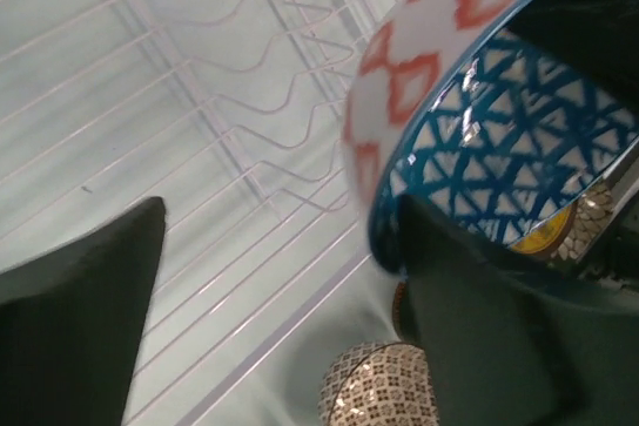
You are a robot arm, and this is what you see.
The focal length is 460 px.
**Question:** Tell me the sideways offset of the bowl located at (465, 119) relative to the end effector. Report lengths in mm.
**Answer:** 65 mm to the right

**Question:** how far ahead along the gripper direction is the bowl located at (465, 119)
Report lengths in mm.
**Answer:** 27 mm

**Question:** How far should the end effector advance along its axis to be level with the dish rack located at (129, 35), in mm?
**Answer:** 189 mm

**Question:** Looking at the image, how far left or right of the fingertips is the dish rack, in mm?
**Answer:** 109 mm to the left

